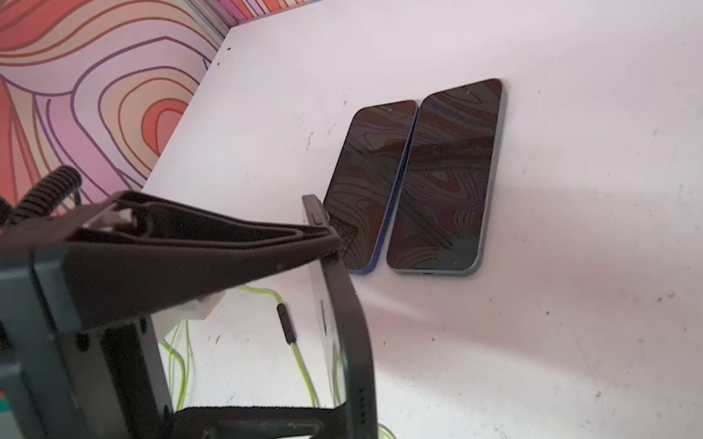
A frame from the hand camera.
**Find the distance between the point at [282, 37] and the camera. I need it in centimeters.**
58.9 centimetres

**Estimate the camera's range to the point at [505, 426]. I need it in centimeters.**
20.4 centimetres

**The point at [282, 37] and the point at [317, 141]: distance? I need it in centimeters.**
23.0 centimetres

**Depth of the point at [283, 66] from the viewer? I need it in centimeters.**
54.7 centimetres

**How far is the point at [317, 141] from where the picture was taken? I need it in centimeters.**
43.0 centimetres

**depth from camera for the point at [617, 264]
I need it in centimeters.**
20.9 centimetres

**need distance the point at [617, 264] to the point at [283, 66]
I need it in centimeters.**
45.6 centimetres

